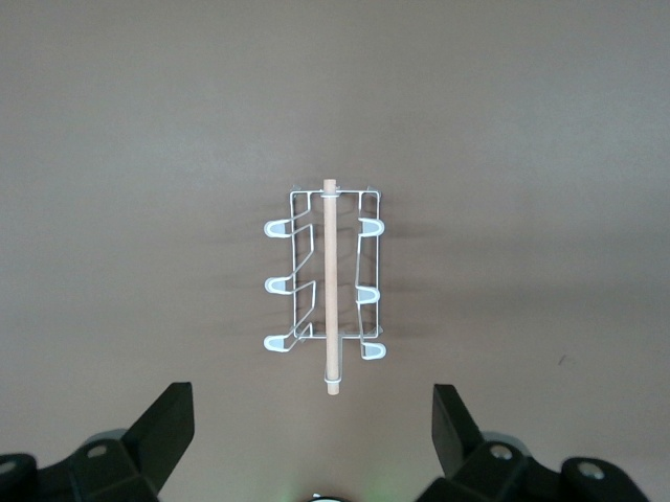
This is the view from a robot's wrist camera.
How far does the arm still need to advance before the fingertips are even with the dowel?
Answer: approx. 11 inches
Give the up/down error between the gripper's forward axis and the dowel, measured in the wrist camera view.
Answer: up: 5 inches
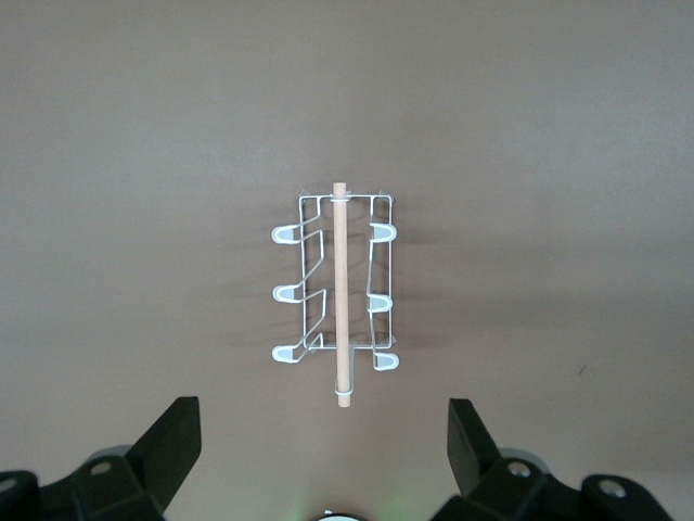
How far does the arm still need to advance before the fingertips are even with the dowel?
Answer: approx. 11 inches
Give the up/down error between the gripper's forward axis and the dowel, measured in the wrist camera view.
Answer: up: 5 inches
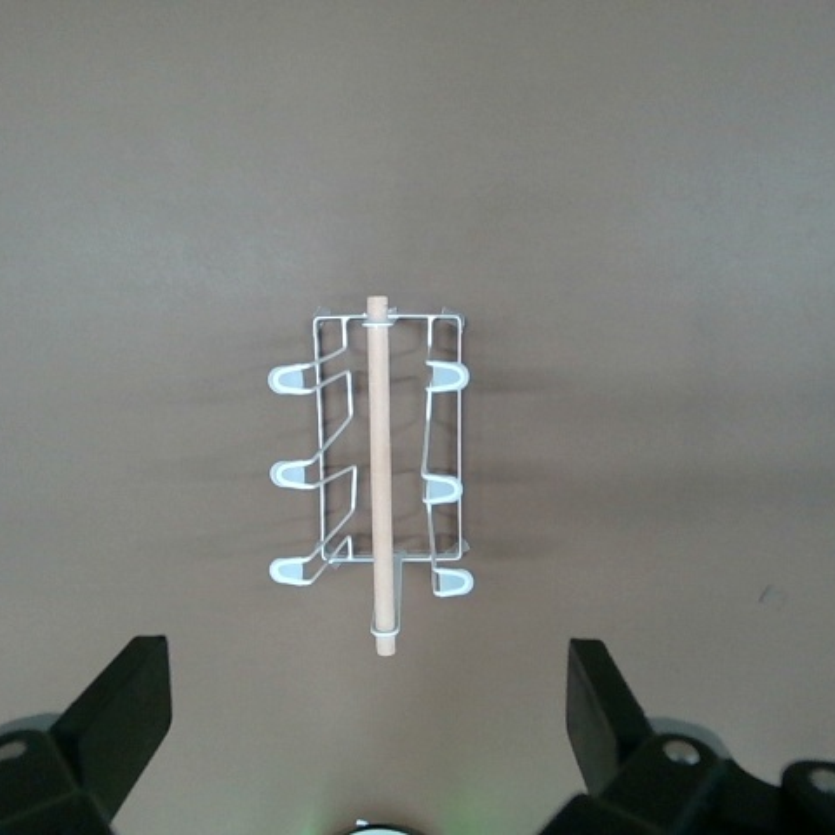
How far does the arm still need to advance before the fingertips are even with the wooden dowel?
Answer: approx. 11 inches
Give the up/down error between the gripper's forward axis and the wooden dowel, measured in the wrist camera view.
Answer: up: 5 inches
